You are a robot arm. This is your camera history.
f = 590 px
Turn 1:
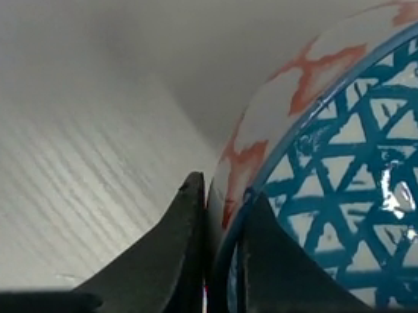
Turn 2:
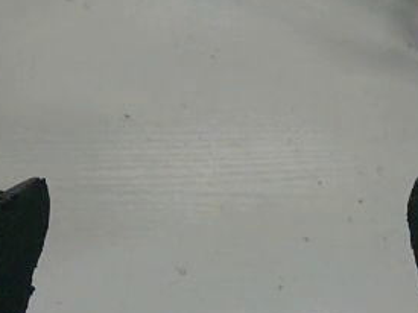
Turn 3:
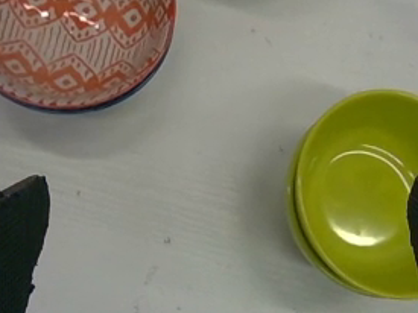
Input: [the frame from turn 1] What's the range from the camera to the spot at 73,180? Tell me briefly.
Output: The camera is 7.2 inches from the spot at 73,180.
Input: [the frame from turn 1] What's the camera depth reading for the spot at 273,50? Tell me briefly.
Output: Somewhere near 7.0 inches.
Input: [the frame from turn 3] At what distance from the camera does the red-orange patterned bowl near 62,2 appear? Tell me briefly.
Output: Estimated at 14.5 inches.
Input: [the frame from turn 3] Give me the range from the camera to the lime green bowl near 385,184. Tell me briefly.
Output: The depth is 14.4 inches.
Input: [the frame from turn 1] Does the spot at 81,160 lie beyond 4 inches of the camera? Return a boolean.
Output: true
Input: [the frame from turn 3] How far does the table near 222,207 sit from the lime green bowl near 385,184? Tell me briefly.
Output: Somewhere around 4.1 inches.
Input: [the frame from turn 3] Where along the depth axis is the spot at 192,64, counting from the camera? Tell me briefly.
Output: Roughly 15.8 inches.
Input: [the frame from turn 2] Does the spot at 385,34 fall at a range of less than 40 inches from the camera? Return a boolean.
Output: true
